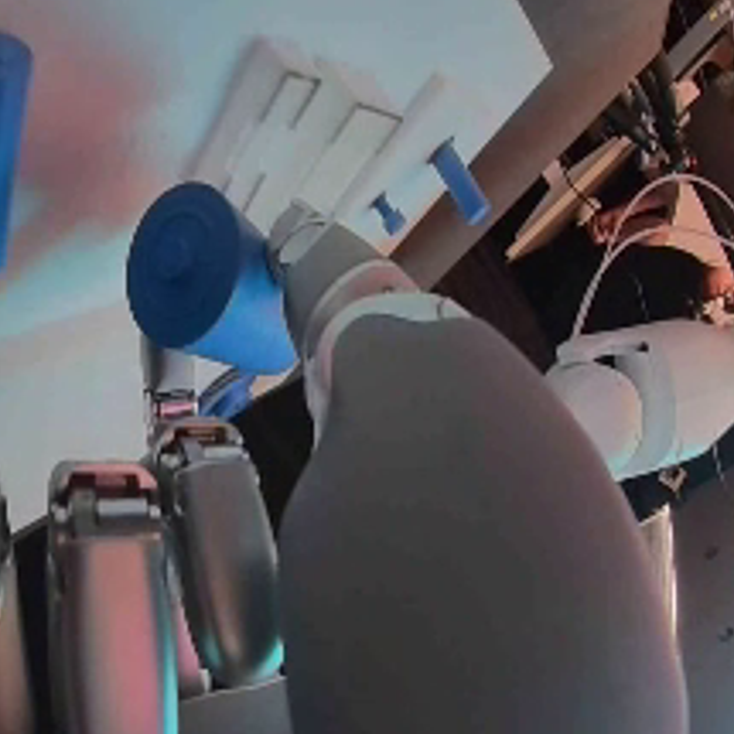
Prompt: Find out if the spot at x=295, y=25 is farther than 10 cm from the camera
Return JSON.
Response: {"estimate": true}

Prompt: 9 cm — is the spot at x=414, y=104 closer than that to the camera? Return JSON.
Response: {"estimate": false}

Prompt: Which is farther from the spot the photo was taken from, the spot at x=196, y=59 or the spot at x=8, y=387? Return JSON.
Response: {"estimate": "spot at x=8, y=387"}

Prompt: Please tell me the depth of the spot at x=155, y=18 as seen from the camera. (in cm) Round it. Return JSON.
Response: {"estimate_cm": 9}

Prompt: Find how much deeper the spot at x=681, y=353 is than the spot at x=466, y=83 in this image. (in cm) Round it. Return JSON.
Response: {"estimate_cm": 13}

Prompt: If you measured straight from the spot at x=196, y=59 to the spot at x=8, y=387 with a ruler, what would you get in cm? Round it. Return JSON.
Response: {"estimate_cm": 13}

